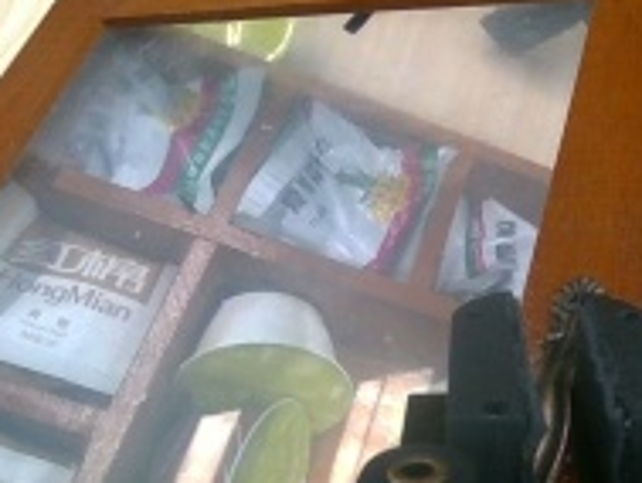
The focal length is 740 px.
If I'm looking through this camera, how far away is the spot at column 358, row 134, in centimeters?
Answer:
20.3 centimeters or so.
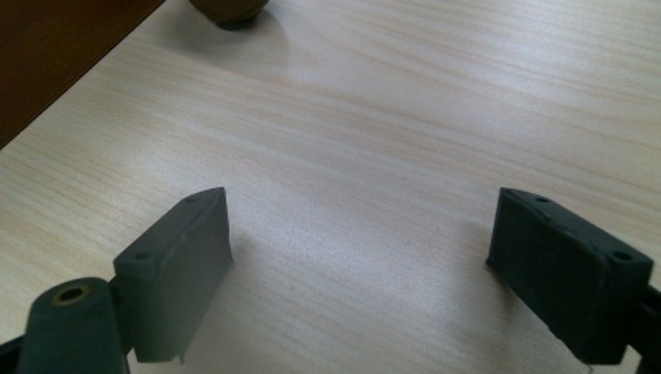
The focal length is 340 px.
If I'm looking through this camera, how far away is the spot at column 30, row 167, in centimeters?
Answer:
12.5 centimeters or so.
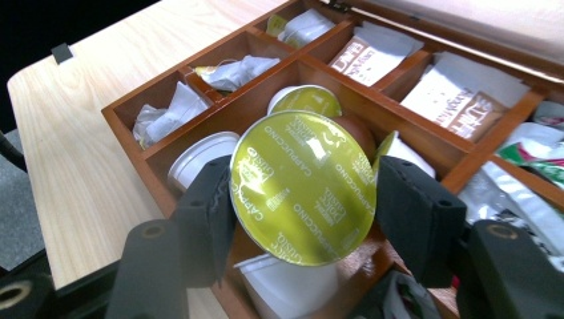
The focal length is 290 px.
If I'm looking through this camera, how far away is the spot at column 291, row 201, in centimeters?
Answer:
8.7 centimeters or so.
